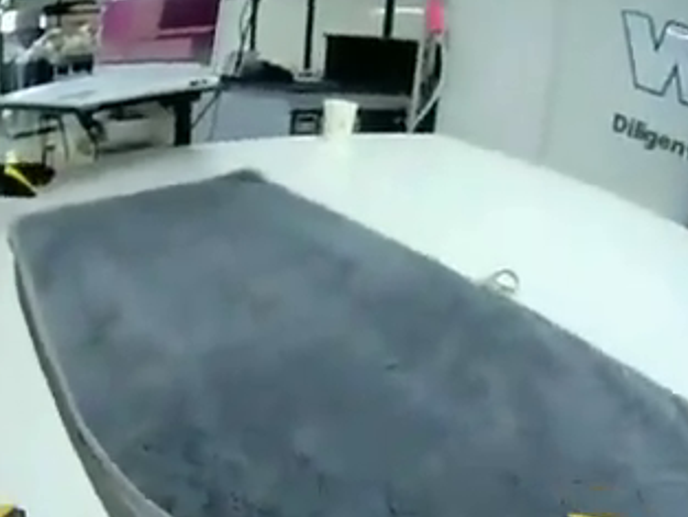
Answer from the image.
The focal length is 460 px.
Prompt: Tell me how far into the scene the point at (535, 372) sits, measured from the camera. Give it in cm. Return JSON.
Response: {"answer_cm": 28.2}

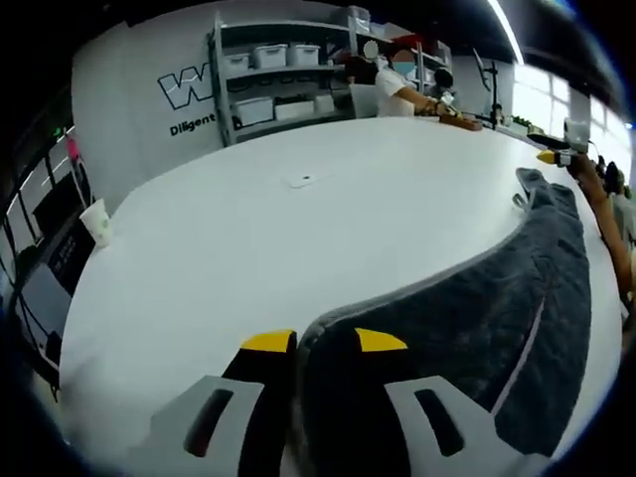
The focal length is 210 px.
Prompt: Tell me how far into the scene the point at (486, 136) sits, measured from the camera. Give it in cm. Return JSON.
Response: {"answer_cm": 78.9}

